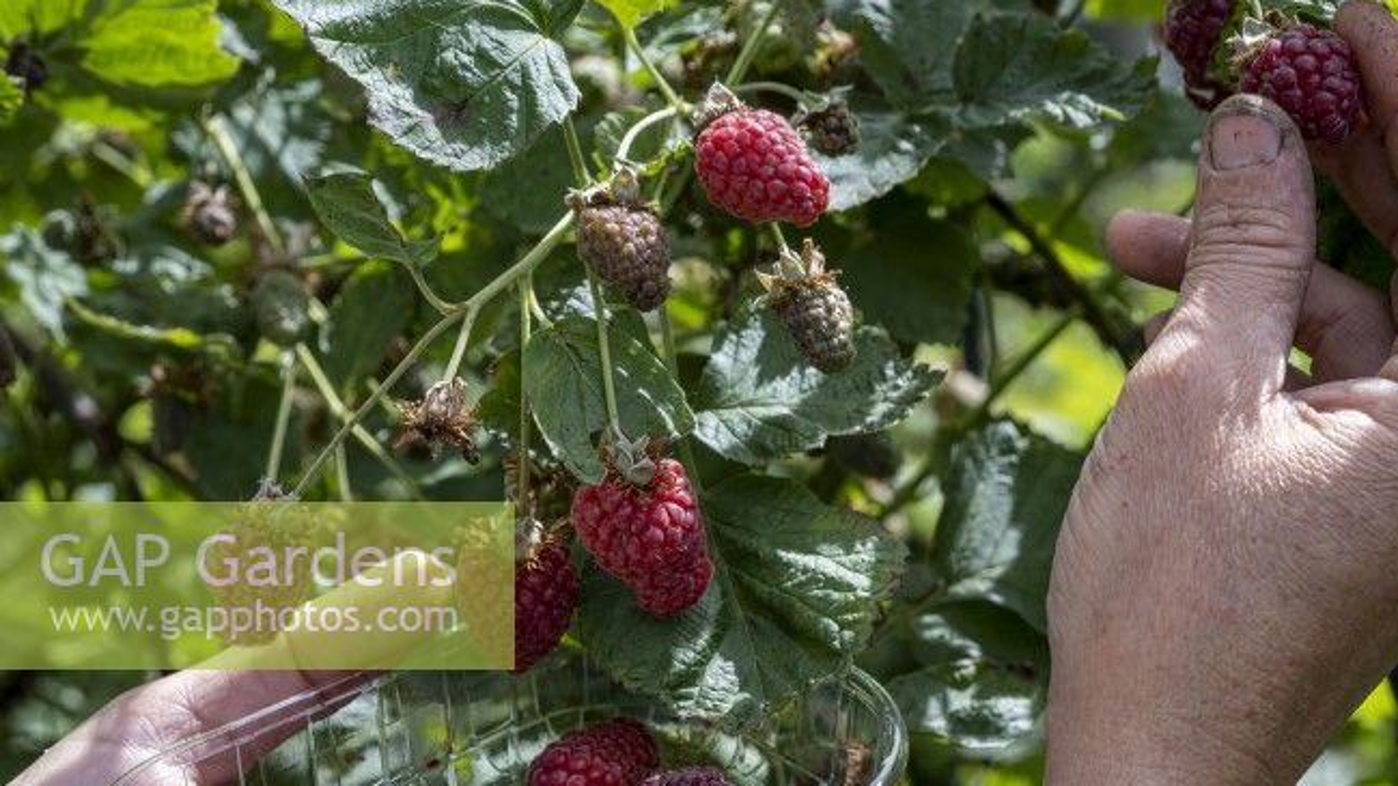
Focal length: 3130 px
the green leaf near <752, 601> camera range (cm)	73.8
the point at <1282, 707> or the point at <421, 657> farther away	point at <421, 657>
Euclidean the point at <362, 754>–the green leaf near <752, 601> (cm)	12.8
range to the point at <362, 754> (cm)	80.2
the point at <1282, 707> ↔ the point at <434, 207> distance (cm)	29.4
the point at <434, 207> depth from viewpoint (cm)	85.7
